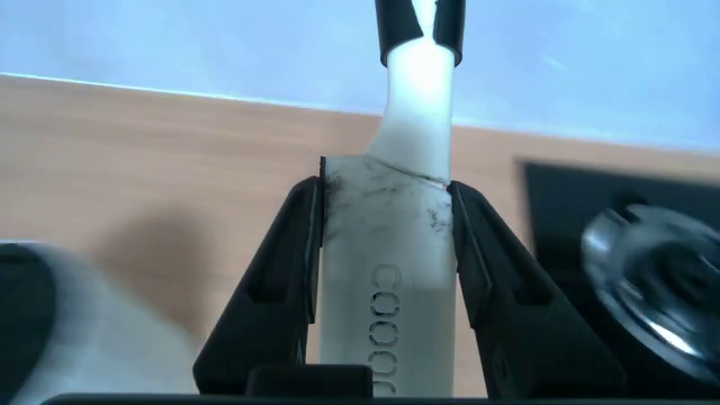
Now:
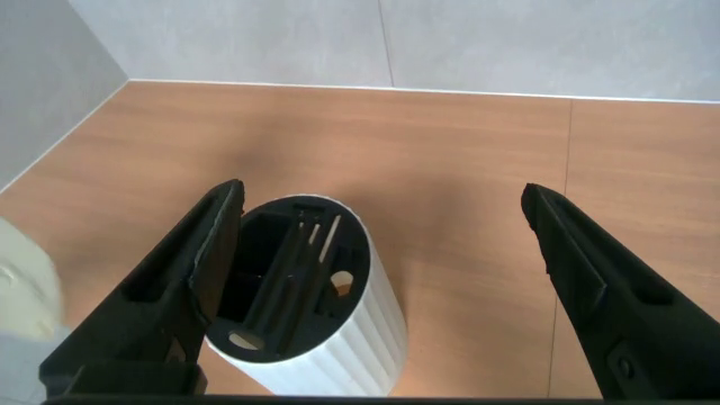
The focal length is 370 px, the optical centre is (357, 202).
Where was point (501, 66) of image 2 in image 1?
[339, 89]
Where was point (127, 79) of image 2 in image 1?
out of view
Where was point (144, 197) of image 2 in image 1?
out of view
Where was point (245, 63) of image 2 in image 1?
[53, 58]
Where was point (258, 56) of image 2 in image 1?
[68, 52]
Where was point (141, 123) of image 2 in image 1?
out of view
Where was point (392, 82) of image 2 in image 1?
[232, 96]
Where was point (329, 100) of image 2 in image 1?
[162, 110]
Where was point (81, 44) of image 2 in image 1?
out of view
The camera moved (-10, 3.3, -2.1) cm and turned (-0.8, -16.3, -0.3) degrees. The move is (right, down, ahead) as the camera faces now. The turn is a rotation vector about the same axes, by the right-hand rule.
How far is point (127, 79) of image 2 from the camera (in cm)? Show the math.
Same point in image 1: out of view, so can't triangulate
Depth ≈ 103.6 cm
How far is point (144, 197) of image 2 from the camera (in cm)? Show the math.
Same point in image 1: out of view, so can't triangulate
Depth ≈ 75.1 cm
